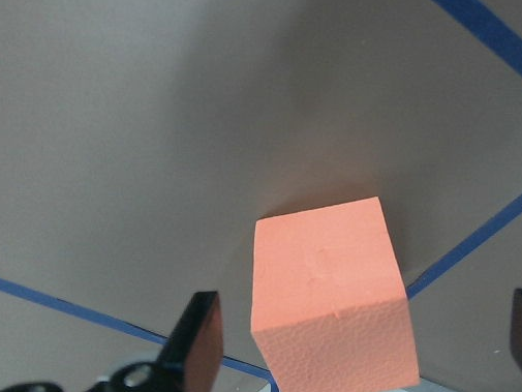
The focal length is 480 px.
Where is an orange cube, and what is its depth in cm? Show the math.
Location: (330, 312)
Edge pixels: (252, 317), (403, 289)
Apparent size = √((403 − 252)² + (317 − 289)²) = 154 px
Real size ≈ 5.9 cm
Distance from the camera = focal length × real size / apparent size = 480 × 5.9 / 154 = 18.4 cm
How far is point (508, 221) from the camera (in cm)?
24.7
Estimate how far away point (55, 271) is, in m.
0.249
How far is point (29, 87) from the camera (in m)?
0.185
